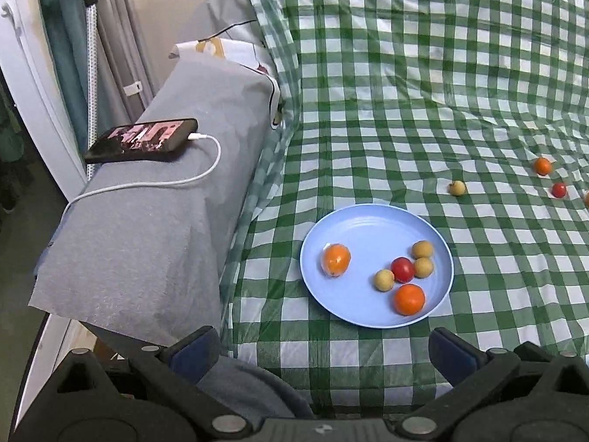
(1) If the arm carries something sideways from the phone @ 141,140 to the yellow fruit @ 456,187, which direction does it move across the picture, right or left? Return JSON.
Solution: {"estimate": "right"}
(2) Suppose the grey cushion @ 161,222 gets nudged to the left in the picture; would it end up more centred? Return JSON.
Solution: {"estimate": "no"}
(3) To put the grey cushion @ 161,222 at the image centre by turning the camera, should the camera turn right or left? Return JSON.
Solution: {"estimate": "left"}
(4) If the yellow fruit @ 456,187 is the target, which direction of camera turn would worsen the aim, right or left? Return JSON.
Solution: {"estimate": "left"}
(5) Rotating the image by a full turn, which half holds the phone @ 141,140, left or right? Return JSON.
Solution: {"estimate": "left"}
